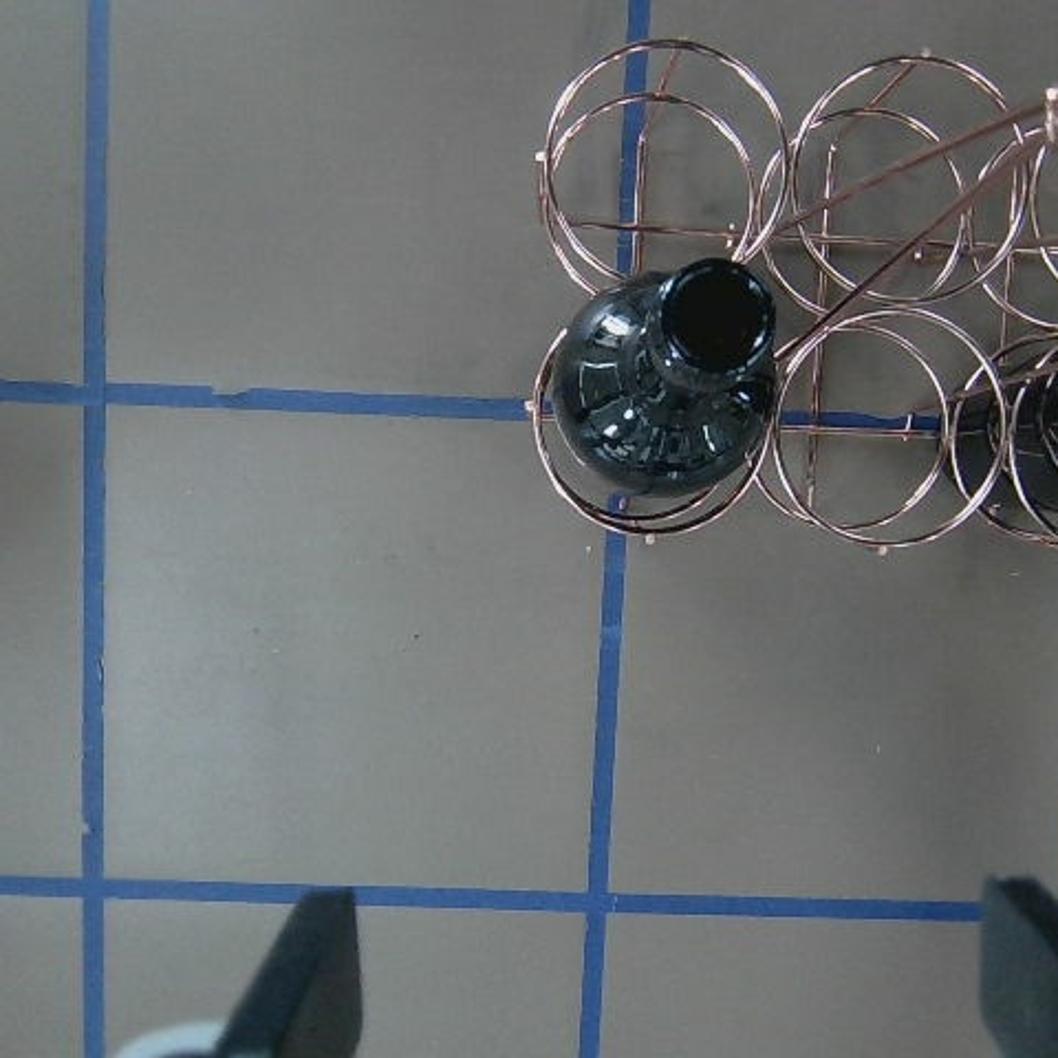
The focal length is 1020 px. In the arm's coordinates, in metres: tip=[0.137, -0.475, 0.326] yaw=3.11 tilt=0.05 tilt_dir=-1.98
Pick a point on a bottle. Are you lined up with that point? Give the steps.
Bottle: at (662, 428)
Where the gripper would land: (601, 621)
Gap right in the picture ≈ 0.014 m
Gap up in the picture ≈ 0.082 m
Picture right, in the arm's axes = (cos(yaw), sin(yaw)) = (cos(3.11), sin(3.11)) = (-1.000, 0.032)
Picture up, in the arm's axes = (-sin(yaw), cos(yaw)) = (-0.032, -1.000)
Move = gap right × picture right + gap up × picture up = 0.014 × (-1.000, 0.032) + 0.082 × (-0.032, -1.000) = (-0.017, -0.082) m
Target = tip + move = (0.137, -0.475) + (-0.017, -0.082) = (0.120, -0.557) m
Distance to move = √((-0.017)² + (-0.082)²) = 0.084 m
Lined up (within 0.02 m)? 0.084 ≥ 0.02, so no
